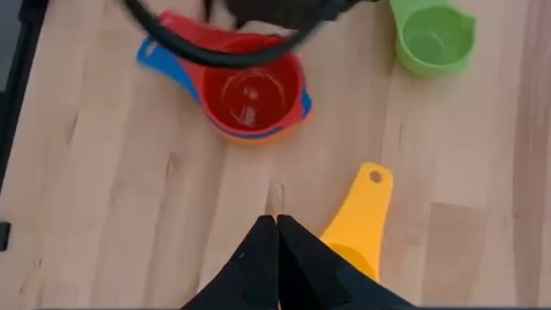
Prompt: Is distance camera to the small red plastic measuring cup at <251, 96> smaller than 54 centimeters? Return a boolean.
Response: True

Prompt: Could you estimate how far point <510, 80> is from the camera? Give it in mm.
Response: Its depth is about 351 millimeters.

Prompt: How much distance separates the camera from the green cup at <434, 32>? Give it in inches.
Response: It's 13.4 inches away.

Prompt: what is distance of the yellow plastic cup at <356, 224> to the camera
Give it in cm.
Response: The camera is 29.4 centimeters from the yellow plastic cup at <356, 224>.

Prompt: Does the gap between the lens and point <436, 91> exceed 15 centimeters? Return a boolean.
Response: True

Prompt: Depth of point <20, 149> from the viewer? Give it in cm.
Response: Somewhere near 32.4 centimeters.

